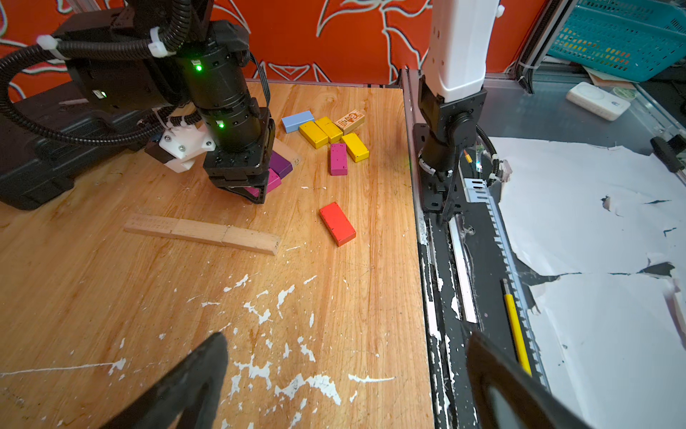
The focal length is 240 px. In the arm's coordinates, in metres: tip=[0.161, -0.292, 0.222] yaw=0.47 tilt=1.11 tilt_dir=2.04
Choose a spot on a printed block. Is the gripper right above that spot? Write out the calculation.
Printed block: pixel (348, 121)
Where the gripper would land: (349, 377)
Error right in the image ~ 0.002 m
Error up in the image ~ 0.398 m
Image right, in the arm's axes = (cos(yaw), sin(yaw)) = (cos(0.47), sin(0.47)) = (0.892, 0.453)
Image up, in the arm's axes = (-sin(yaw), cos(yaw)) = (-0.453, 0.892)
Move = error right * image right + error up * image up = 0.002 * (0.892, 0.453) + 0.398 * (-0.453, 0.892) = (-0.179, 0.356) m
Target = tip + move = (0.161, -0.292) + (-0.179, 0.356) = (-0.018, 0.064) m
Length of the move = sqrt((-0.179)**2 + 0.356**2) = 0.398 m
Lined up (within 0.02 m)? 0.398 >= 0.02, so no
